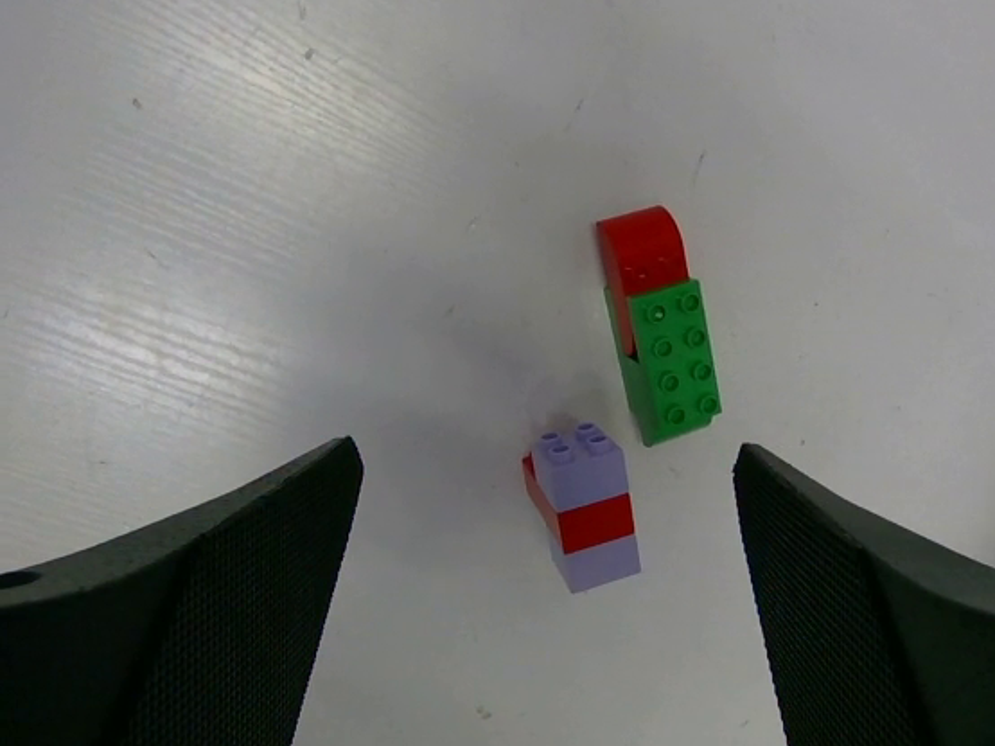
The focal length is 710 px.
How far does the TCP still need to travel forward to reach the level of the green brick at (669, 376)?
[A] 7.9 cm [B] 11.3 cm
[B] 11.3 cm
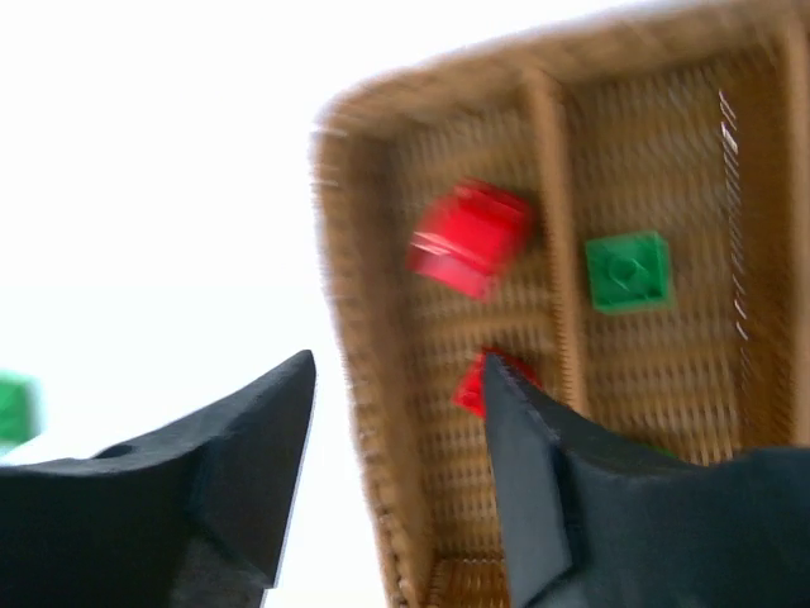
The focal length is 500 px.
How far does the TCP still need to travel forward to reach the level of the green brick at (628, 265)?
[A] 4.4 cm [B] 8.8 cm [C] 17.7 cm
[B] 8.8 cm
